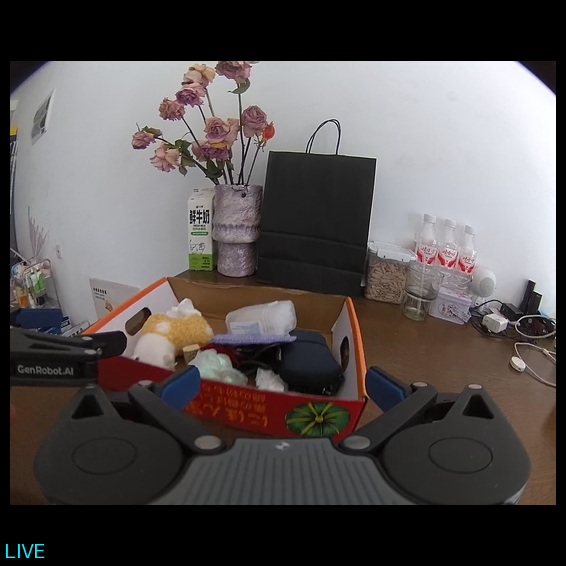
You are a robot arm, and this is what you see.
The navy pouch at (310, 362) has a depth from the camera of 0.277 m.
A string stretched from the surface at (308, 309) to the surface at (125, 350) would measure 0.289 m.
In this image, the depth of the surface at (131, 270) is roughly 0.911 m.
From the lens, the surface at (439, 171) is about 0.494 m away.
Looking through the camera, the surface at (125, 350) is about 0.303 m away.
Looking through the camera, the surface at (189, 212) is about 0.625 m away.
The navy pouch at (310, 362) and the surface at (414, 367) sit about 0.191 m from each other.
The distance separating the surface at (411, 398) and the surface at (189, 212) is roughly 0.691 m.
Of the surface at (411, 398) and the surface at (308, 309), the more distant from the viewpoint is the surface at (308, 309).
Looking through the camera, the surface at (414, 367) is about 0.351 m away.
